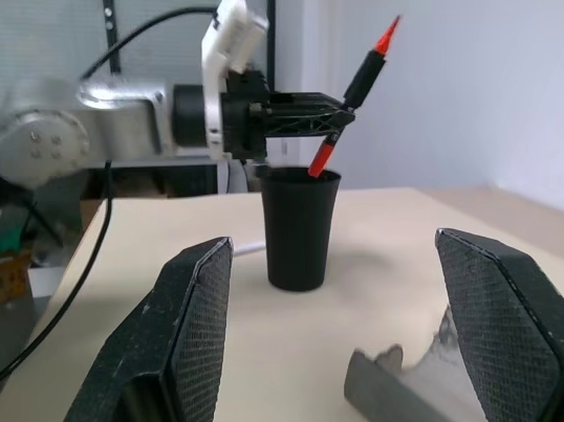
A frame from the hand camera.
1. Measure the straight-line distance from the spot at (146, 135) to the spot at (328, 211).
Options: 313 millimetres | 183 millimetres
183 millimetres
2. Distance between the spot at (499, 327) and the spot at (196, 101) please
Options: 271 millimetres | 814 millimetres | 469 millimetres | 156 millimetres
271 millimetres
3. Range to the spot at (499, 327)?
Options: 43 millimetres | 71 millimetres
71 millimetres
4. the camera and the spot at (146, 135) less than 600 millimetres apart?
Options: No | Yes
Yes
